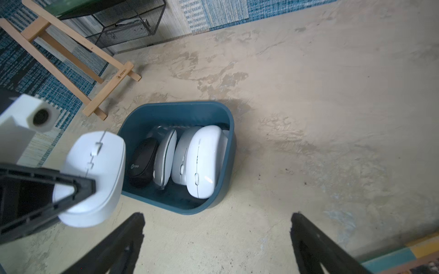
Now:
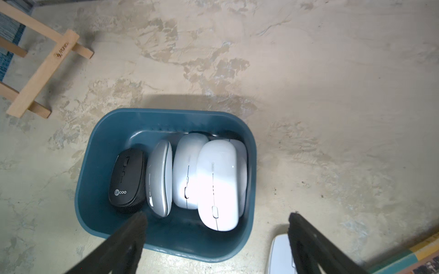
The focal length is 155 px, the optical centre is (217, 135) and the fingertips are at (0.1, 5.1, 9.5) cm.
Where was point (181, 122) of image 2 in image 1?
[188, 116]
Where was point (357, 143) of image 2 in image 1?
[343, 134]
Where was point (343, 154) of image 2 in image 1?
[329, 145]
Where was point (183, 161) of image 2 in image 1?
[183, 145]
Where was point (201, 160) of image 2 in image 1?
[193, 138]
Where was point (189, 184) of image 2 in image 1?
[184, 162]
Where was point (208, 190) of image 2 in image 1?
[193, 160]
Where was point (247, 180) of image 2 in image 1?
[226, 157]
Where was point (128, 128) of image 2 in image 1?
[150, 122]
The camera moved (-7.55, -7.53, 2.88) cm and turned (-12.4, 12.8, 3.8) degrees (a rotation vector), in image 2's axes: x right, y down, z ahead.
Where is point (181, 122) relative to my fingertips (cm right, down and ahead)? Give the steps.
In image 1: (188, 116)
Lens distortion: small
Without the rotation = (188, 116) rotated by (12.4, -12.8, -3.8) degrees = (145, 81)
Parallax in y = 81 - 122 = -41 px
Pixels from centre = 81 - 135 = -54 px
Depth = (focal length · move down - pixels from centre · move ahead) / parallax = (155 · (-7.53) - (-54) · 2.88) / (-41) = (-1167.15 - (-155.52)) / (-41) = -1011.63 / (-41) = 24.7 cm
Right of the camera = (x - centre x) · depth / focal length = (181 - 217) · 24.7 / 155 = -5.7 cm
Down from the camera = (y - centre y) · depth / focal length = (122 - 135) · 24.7 / 155 = -2.1 cm
Offset = (right, down, depth) - fingertips = (-5.7, -2.1, 24.7) - (0.1, 5.1, 9.5) = (-5.8, -7.2, 15.2) cm
Would the fingertips close on that exact spot? no
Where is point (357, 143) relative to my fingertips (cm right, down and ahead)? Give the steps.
In image 1: (343, 134)
Lens distortion: small
Without the rotation = (343, 134) rotated by (12.4, -12.8, -3.8) degrees = (295, 96)
Parallax in x = 295 - 357 = -62 px
Pixels from centre = 295 - 217 = 78 px
Depth = (focal length · move right - pixels from centre · move ahead) / parallax = (155 · (-7.55) - 78 · 2.88) / (-62) = (-1170.25 - 224.64) / (-62) = -1394.89 / (-62) = 22.5 cm
Right of the camera ≈ 20.4 cm
Down from the camera ≈ 1.0 cm
Offset = (right, down, depth) - fingertips = (20.4, 1.0, 22.5) - (0.1, 5.1, 9.5) = (20.3, -4.1, 13.0) cm
Would the fingertips close on that exact spot? no
